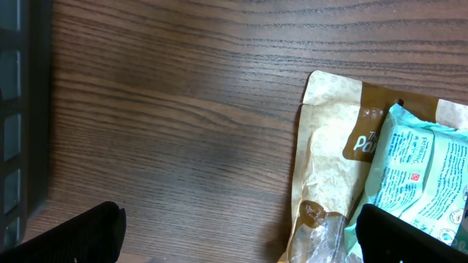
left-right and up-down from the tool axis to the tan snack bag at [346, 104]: right 8.9 cm, then up 0.9 cm
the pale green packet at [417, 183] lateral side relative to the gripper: right
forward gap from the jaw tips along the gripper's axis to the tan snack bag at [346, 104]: 10.7 cm
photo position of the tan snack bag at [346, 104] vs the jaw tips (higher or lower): higher
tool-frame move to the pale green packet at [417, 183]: right 13.6 cm, then down 3.9 cm, then forward 7.0 cm
